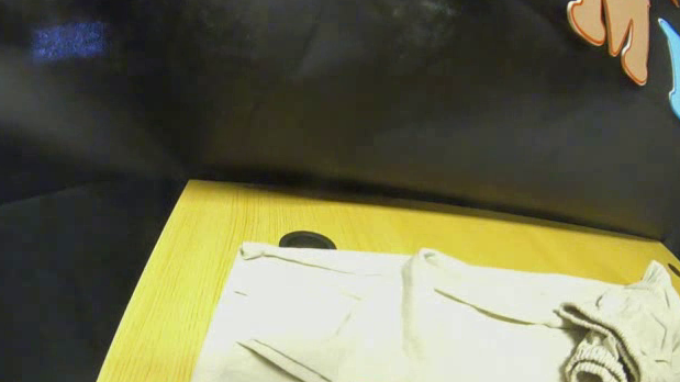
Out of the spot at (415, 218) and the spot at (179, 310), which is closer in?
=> Pretty sure it's the spot at (179, 310).
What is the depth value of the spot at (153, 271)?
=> It's 9.5 inches away.
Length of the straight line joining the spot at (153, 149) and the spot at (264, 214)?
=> The distance is about 5.5 inches.
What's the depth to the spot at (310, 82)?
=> Estimated at 12.6 inches.
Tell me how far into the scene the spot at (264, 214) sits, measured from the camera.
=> I'd estimate 13.8 inches.
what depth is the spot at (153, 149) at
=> Depth: 12.6 inches.
